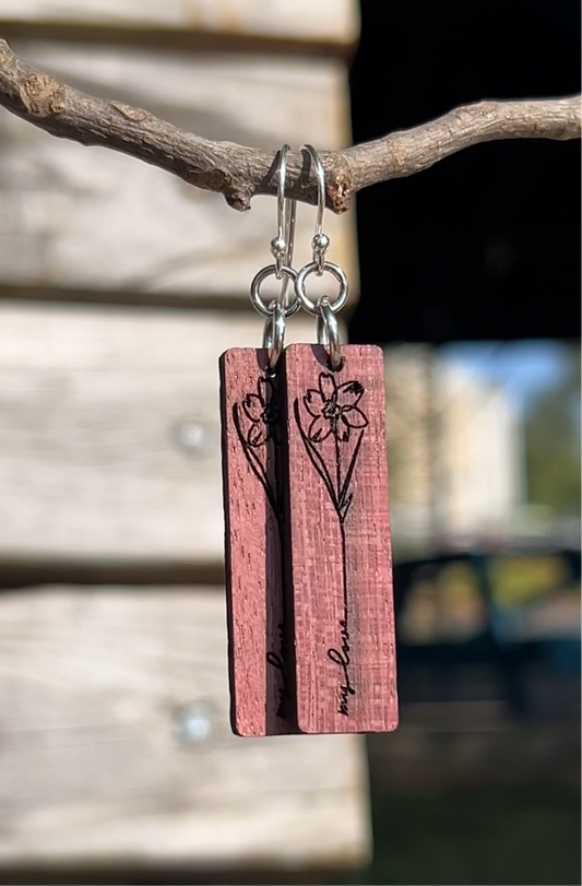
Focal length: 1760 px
| the pink wood pendant @ (x=341, y=541) estimated length | 52 millimeters. |
| the dangle earring @ (x=308, y=512) tip-to-tip length | 79 millimeters. |
| the pink wood pendant @ (x=341, y=541) real width | 13 millimeters. |
